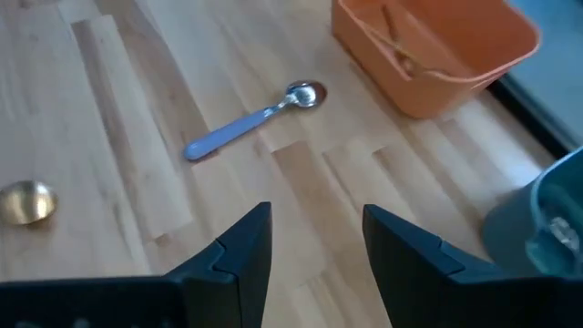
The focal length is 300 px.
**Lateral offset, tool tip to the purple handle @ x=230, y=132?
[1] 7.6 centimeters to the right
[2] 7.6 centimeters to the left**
2

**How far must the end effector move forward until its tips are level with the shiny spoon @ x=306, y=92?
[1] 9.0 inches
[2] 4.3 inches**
1

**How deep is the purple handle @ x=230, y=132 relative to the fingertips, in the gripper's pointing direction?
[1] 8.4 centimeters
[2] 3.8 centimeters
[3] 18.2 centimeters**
3

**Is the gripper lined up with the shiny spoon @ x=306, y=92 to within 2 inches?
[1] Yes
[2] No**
1

